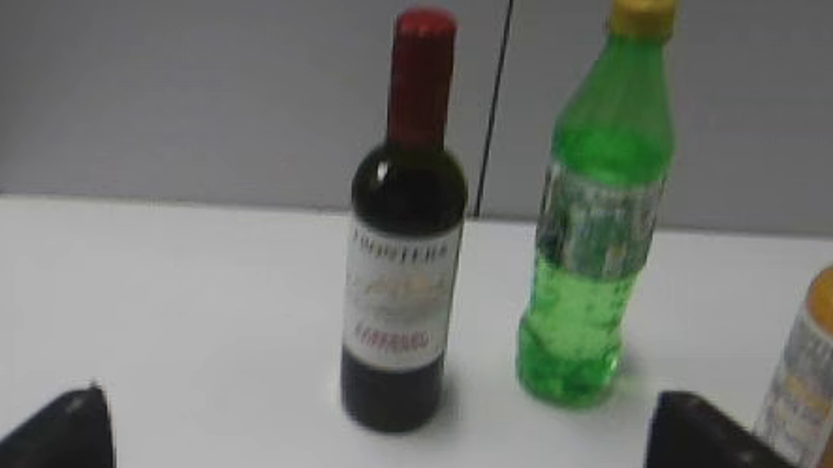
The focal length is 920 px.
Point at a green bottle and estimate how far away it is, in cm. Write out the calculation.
Position in the image: (613, 136)
Edges: (546, 185), (657, 204)
Apparent span = √((657 − 546)² + (204 − 185)²) = 113 px
Physical span ≈ 5.9 cm
Distance from the camera = focal length × physical span / apparent span = 920 × 5.9 / 113 = 48.0 cm
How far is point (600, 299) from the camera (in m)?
0.524
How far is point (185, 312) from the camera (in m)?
0.633
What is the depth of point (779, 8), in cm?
62.7
